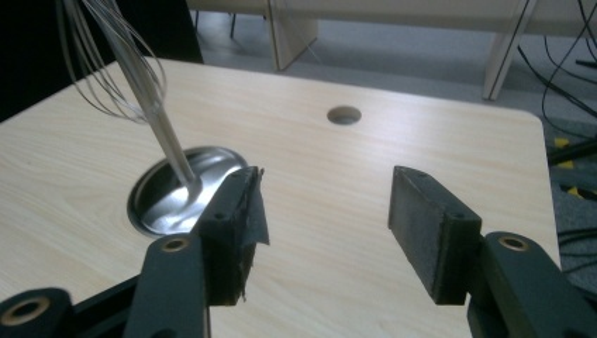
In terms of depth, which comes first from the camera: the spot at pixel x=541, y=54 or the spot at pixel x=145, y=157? spot at pixel x=145, y=157
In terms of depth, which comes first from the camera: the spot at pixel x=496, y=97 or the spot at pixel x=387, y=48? spot at pixel x=496, y=97
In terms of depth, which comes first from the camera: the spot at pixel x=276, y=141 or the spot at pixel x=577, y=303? spot at pixel x=577, y=303
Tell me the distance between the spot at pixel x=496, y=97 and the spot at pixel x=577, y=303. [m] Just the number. 1.9
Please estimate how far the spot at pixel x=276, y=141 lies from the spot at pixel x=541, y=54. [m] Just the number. 2.3
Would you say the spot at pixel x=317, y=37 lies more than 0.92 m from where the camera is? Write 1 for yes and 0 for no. 1
